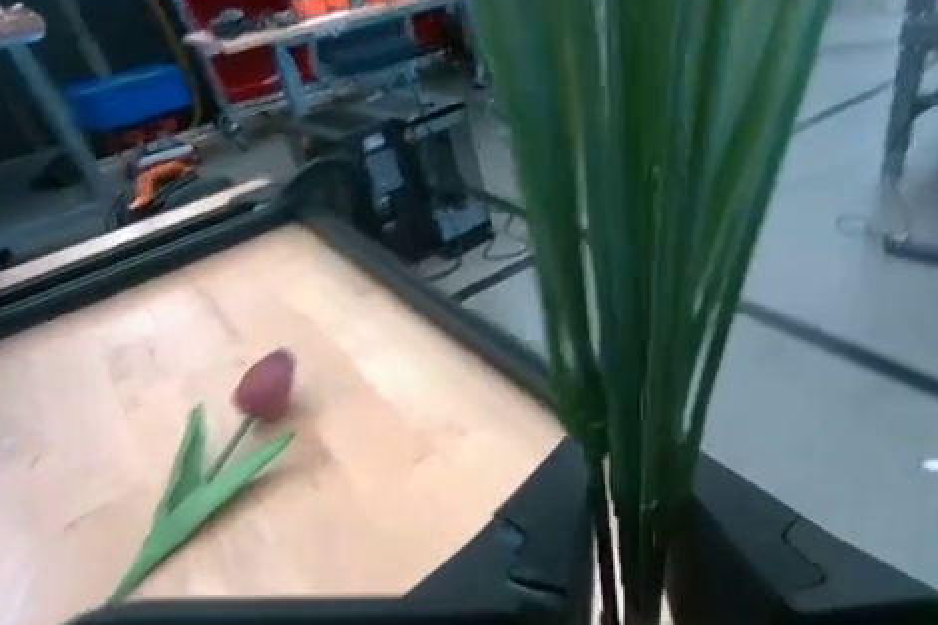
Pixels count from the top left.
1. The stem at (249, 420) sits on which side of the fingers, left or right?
Compared with the jaws, the stem at (249, 420) is off to the left.
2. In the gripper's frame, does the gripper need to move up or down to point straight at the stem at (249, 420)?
In the gripper's own frame, the vertical direction toward the stem at (249, 420) is down.
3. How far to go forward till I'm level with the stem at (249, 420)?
The approach-axis offset between the TCP and the stem at (249, 420) is 27.8 cm.
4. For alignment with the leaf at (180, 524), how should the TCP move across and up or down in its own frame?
The sideways and vertical offset from the gripper's axis to the leaf at (180, 524) is 21.9 cm left and 15.6 cm down.
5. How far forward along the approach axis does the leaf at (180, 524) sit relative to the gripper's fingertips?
The forward offset of the leaf at (180, 524) from the gripper's fingertips along the approach axis is 20.0 cm.
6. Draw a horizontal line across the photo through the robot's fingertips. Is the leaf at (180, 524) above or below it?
In the photo, the leaf at (180, 524) is below the robot's fingertips.
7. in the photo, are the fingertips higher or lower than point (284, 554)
The fingertips are higher in the photo.
